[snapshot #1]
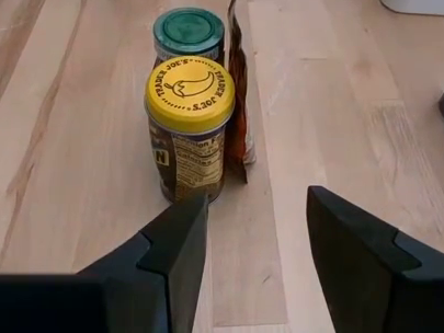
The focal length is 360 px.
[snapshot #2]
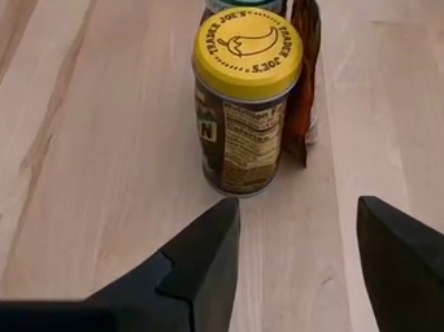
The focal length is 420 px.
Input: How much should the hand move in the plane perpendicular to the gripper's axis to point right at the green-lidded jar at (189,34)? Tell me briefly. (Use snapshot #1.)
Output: About 3.2 centimeters left and 4.0 centimeters up.
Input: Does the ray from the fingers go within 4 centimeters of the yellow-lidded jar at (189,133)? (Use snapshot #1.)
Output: yes
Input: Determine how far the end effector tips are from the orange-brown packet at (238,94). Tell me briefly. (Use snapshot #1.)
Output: About 10.0 centimeters straight-line.
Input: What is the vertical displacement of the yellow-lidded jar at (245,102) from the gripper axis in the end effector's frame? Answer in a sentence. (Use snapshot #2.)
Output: Jog 0.8 centimeters up.
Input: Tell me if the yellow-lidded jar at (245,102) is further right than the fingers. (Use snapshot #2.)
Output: no
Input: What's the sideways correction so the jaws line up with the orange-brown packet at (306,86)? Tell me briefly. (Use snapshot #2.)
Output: Just about 1.3 centimeters right.
